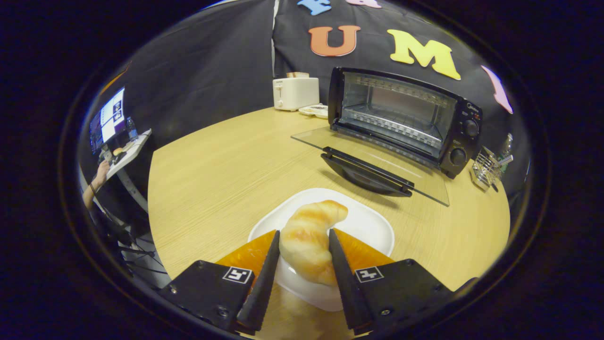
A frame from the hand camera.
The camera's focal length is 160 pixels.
Checking: how far is the spot at pixel (200,96) from my camera right now (millimetres)? No need to be exact. 674 millimeters
Find the distance between the spot at pixel (366,158) and the camera. [millimetres] No need to be exact. 289 millimeters
Identify whichever of the spot at pixel (350,182) and the spot at pixel (198,258) lies farther from the camera. the spot at pixel (350,182)
is the spot at pixel (224,142) behind the spot at pixel (411,173) depth-wise yes
Given 470 millimeters, is the spot at pixel (307,185) nearer the camera than that? yes
What is the true 3D distance from the spot at pixel (224,142) to the spot at pixel (411,173) (millimetres)? No need to be exact. 454 millimeters
